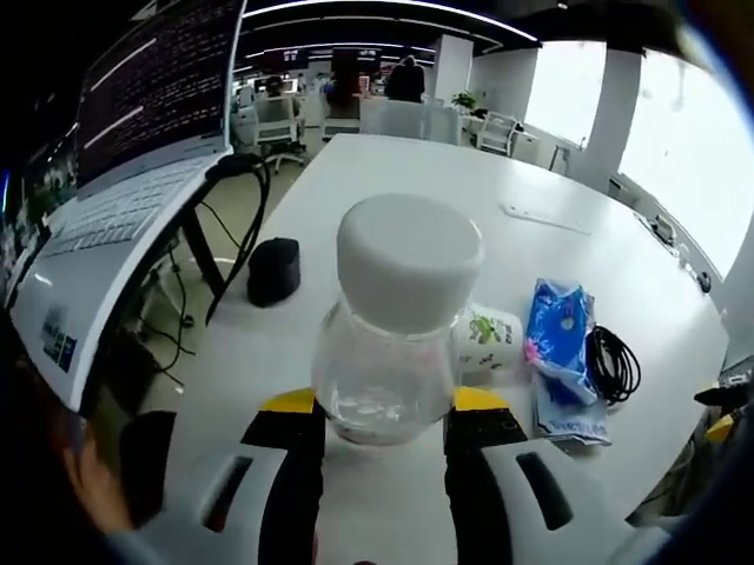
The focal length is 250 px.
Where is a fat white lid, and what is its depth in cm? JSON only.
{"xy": [409, 252], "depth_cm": 5.1}
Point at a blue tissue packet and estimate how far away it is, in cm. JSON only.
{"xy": [559, 328], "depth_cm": 22.1}
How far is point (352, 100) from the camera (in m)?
2.076
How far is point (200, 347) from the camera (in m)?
0.194
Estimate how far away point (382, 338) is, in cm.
6.2
